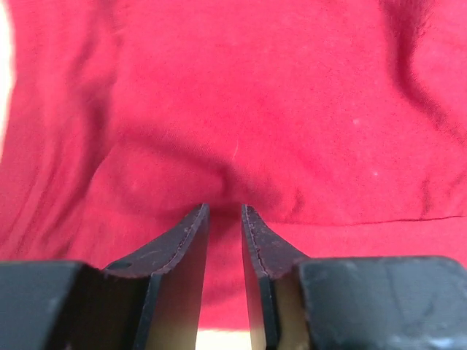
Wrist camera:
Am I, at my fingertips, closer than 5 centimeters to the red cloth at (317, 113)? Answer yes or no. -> No.
